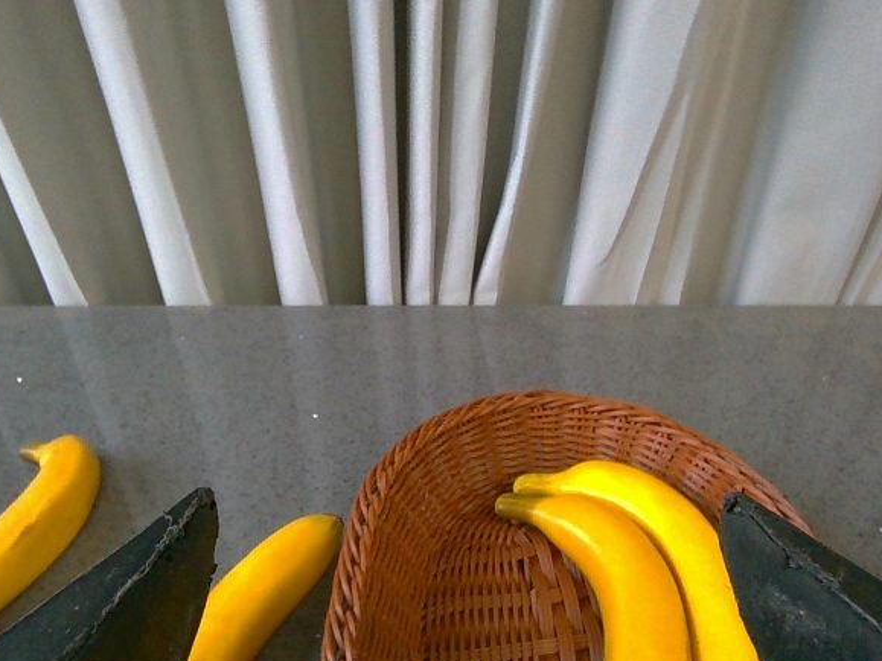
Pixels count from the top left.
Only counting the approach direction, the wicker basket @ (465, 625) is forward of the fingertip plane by 0.138 metres.
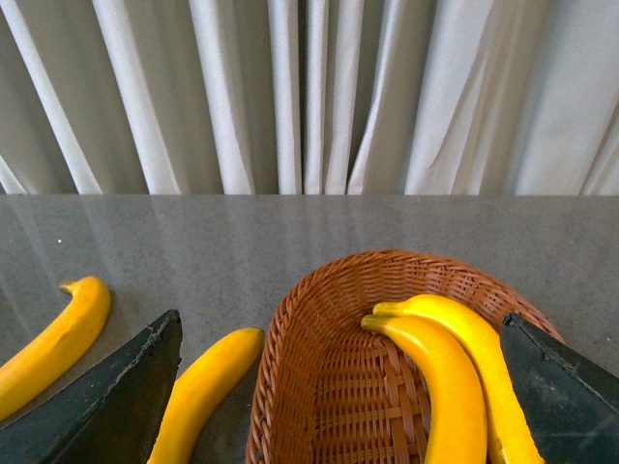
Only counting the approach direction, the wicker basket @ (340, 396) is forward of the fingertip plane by 0.138 metres.
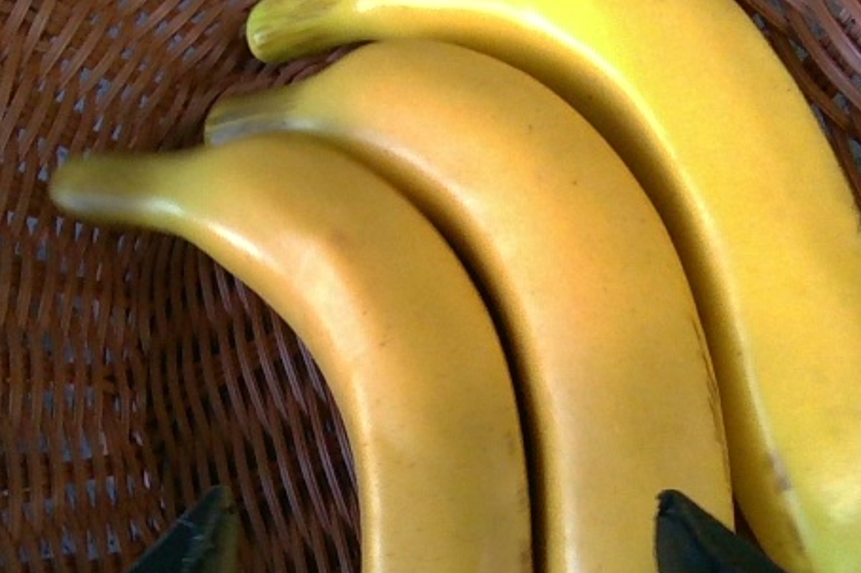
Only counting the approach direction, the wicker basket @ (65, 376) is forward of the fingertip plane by 0.078 metres.
